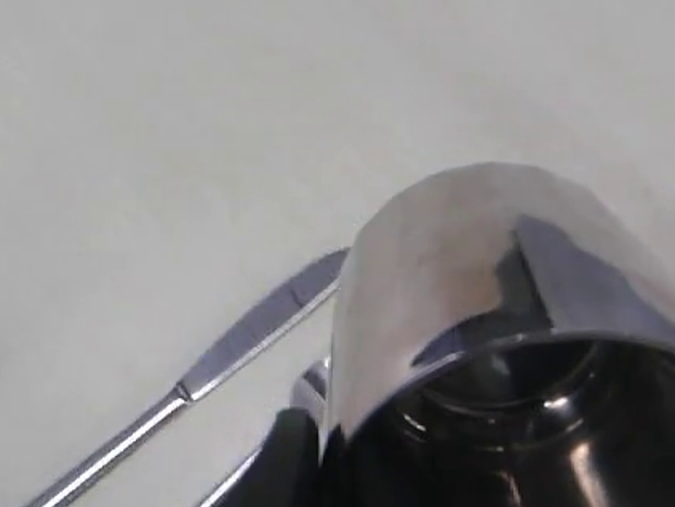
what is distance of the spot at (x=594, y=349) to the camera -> 16 cm, roughly.
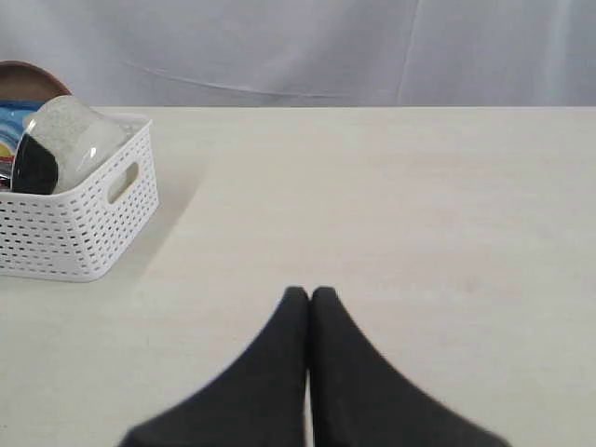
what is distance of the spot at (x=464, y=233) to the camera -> 42 cm, roughly.
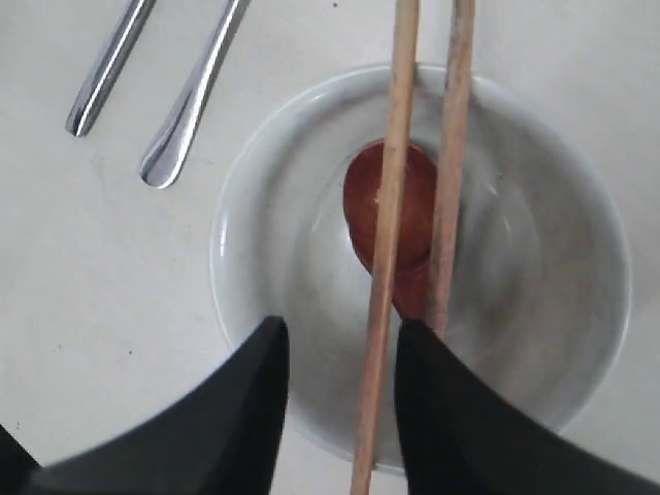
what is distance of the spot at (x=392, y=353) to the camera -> 20 cm, roughly.
